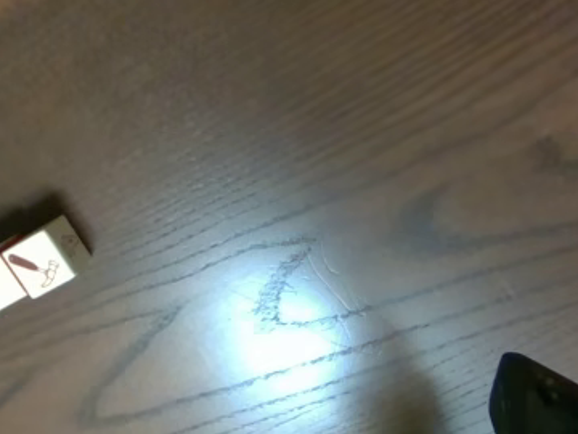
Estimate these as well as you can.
### At what distance from the camera does pixel x=451, y=143 appear?
279 mm

### Distance of pixel x=323, y=323 from the lens?
308 mm

### Distance between pixel x=121, y=410 and pixel x=451, y=143 please
253 mm

### Tell me: pixel x=474, y=286 or pixel x=268, y=28, which is nearer the camera?
Pixel x=268, y=28

### From where the camera is, is pixel x=121, y=410 the more distant one compared to pixel x=26, y=92?
Yes

### Depth of pixel x=553, y=248 from the viewer?
297 mm

